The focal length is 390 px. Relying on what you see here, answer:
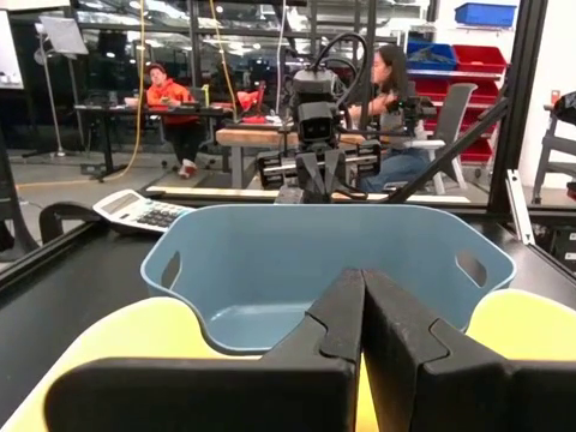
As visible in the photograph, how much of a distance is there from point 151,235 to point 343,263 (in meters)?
0.411

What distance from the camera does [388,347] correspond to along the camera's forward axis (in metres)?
0.073

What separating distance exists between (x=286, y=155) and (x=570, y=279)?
46.2 centimetres

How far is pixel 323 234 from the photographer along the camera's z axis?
1.477ft

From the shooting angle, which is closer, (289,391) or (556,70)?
(289,391)

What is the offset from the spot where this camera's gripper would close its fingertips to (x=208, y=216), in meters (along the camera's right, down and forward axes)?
(-0.104, -0.020, 0.314)

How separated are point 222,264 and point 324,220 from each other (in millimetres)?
125

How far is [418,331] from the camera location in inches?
2.61

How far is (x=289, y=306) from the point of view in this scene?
466mm

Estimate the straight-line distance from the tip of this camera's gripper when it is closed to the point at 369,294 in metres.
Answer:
0.022

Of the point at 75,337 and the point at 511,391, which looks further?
the point at 75,337

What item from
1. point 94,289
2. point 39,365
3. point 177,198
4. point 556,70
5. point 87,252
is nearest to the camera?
point 39,365

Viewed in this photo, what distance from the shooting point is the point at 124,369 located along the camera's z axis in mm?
37

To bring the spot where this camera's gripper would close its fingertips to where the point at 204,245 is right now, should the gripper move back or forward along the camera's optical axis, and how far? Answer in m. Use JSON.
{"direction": "forward", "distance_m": 0.310}

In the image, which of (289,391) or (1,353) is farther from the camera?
(1,353)

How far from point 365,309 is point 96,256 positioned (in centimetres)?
64.6

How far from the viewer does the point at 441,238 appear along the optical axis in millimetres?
425

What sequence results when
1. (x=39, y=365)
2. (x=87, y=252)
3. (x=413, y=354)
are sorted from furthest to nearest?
(x=87, y=252) → (x=39, y=365) → (x=413, y=354)

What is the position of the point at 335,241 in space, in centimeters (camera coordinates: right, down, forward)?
(5.6, 3.0, 45.3)

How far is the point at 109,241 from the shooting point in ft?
2.293

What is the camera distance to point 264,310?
1.509 feet

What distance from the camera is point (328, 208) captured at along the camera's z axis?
44.3cm

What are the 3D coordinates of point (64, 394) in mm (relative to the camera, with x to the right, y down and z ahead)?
(-21, 17, 38)

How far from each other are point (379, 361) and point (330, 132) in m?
0.514

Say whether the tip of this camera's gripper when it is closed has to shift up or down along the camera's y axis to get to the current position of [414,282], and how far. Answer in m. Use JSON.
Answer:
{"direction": "down", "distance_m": 0.060}

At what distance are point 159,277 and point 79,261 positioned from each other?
382 mm

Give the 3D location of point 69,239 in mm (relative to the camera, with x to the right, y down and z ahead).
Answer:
(-359, 39, 674)
